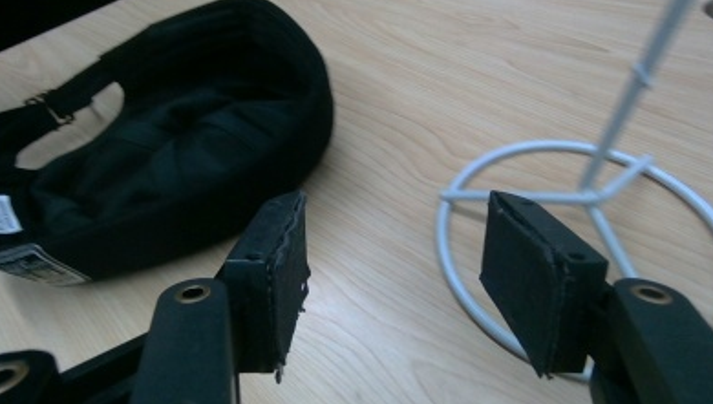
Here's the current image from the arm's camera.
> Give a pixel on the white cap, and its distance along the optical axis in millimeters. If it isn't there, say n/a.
n/a
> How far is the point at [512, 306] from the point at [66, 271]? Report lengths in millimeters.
The distance from the point at [512, 306] to the point at [66, 271] is 205 millimetres.
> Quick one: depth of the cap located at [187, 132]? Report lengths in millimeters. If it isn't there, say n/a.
The cap located at [187, 132] lies at roughly 240 millimetres from the camera.
